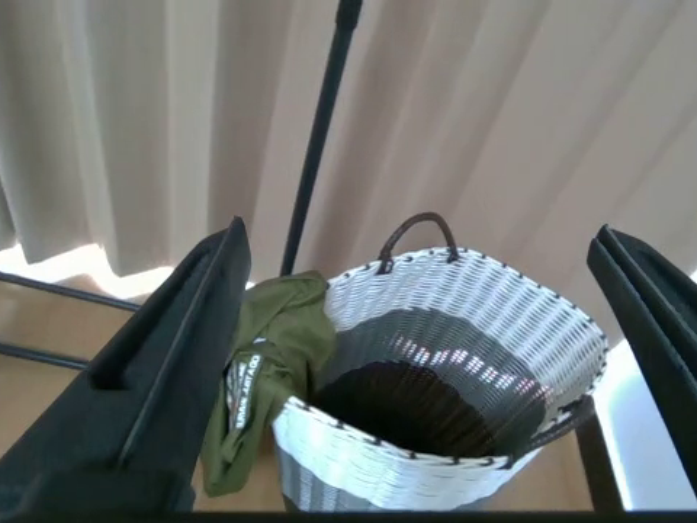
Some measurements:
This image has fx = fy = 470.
Estimate depth: point column 63, row 281.
(1) 596 millimeters
(2) 1024 millimeters
(2) 1024 millimeters
If I'm looking through this camera, how far away is point column 360, row 257?
(1) 1042 millimeters
(2) 4473 millimeters
(3) 1693 millimeters
(4) 2752 millimeters
(1) 1042 millimeters
I'm wondering how far point column 302, row 475 is from point column 63, row 281.
(1) 348 millimeters
(2) 706 millimeters
(2) 706 millimeters
How far does the camera sit from point column 664, row 321?
(1) 82 millimeters
(2) 136 millimeters
(2) 136 millimeters
How far from the camera would you say point column 234, row 166 is?
(1) 907 millimeters
(2) 1310 millimeters
(3) 1891 millimeters
(4) 628 millimeters
(1) 907 millimeters
Camera-to-point column 235, row 160 range?
(1) 899 millimeters
(2) 1496 millimeters
(1) 899 millimeters
How far does the camera sit from point column 375, row 485?
(1) 177 millimeters
(2) 371 millimeters
(3) 537 millimeters
(4) 256 millimeters
(3) 537 millimeters
